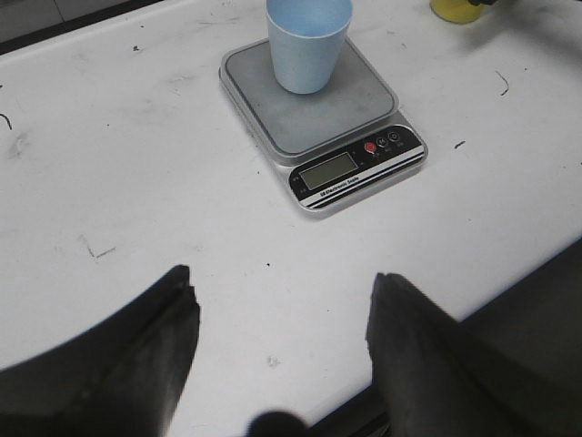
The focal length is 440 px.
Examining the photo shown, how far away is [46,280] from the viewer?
0.38 m

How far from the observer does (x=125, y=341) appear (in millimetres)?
79

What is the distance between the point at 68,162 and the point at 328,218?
25.8 cm

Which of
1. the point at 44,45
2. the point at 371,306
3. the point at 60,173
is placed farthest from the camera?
the point at 44,45

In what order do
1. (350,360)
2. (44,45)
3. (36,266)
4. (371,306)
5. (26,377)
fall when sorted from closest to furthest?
(26,377)
(371,306)
(350,360)
(36,266)
(44,45)

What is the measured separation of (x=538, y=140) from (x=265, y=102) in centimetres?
29.2

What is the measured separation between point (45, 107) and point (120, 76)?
0.272 ft

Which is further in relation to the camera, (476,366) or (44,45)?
(44,45)

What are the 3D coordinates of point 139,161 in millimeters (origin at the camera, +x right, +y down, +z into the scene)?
(-150, -36, 441)

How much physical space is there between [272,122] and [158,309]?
34.7 centimetres

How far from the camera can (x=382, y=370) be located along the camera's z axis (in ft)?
0.37

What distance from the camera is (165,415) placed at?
0.10 meters

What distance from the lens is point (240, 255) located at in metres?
0.40

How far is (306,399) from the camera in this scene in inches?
13.57

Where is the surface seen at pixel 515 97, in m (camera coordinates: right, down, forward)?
(0.251, -0.113, 0.505)

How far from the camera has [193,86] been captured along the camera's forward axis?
1.610 feet

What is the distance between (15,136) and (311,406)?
381mm

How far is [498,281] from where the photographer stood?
0.40m

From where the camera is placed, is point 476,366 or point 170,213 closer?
point 476,366

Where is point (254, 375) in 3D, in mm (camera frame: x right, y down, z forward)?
(-29, 139, 351)

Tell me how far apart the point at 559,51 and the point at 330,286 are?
1.367ft

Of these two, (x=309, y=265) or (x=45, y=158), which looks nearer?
(x=309, y=265)

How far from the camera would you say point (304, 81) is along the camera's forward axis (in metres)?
0.42
